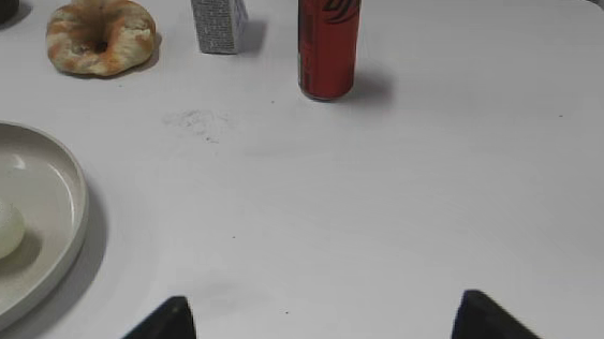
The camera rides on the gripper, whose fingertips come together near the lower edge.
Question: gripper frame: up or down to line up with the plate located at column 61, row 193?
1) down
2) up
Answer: 1

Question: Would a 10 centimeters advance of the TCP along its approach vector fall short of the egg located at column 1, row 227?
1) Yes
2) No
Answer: 1

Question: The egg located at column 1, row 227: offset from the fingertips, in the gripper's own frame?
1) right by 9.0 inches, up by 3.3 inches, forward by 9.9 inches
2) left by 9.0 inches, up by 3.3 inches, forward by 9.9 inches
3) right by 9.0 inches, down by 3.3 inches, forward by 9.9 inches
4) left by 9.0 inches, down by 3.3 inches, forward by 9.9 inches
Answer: 4

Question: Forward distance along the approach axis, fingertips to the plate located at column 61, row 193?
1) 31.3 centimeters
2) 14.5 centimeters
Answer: 1

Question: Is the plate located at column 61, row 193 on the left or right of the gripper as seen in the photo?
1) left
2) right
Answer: 1

